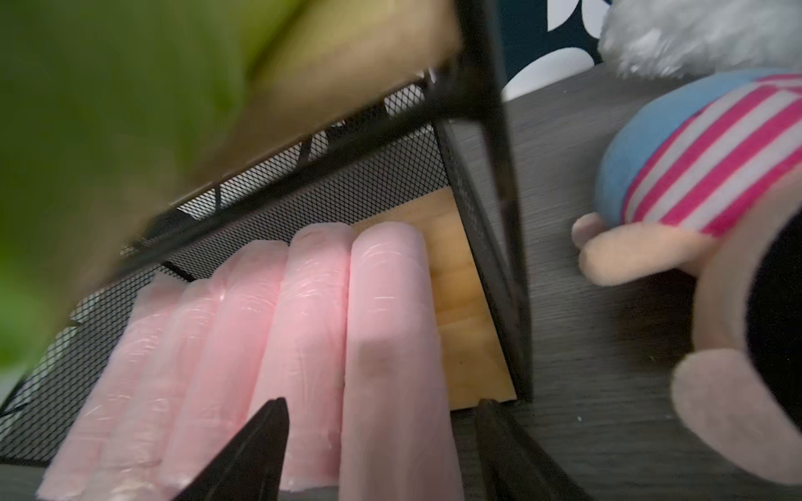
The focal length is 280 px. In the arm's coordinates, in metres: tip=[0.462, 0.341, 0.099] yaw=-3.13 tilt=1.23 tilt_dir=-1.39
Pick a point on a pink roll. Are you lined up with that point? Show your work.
Pink roll: at (399, 463)
Going straight down, the gripper lands at: (404, 422)
Error right in the picture ≈ -0.002 m
Error up in the picture ≈ -0.011 m
Picture right, in the arm's axes = (cos(yaw), sin(yaw)) = (cos(-3.13), sin(-3.13)) = (-1.000, -0.012)
Picture up, in the arm's axes = (-sin(yaw), cos(yaw)) = (0.012, -1.000)
Move = error right × picture right + error up × picture up = -0.002 × (-1.000, -0.012) + (-0.011) × (0.012, -1.000) = (0.002, 0.011) m
New position = tip + move = (0.462, 0.341) + (0.002, 0.011) = (0.464, 0.352) m
Length of the move = √(0.002² + 0.011²) = 0.011 m
Lined up (within 0.02 m)? 0.011 < 0.02, so yes
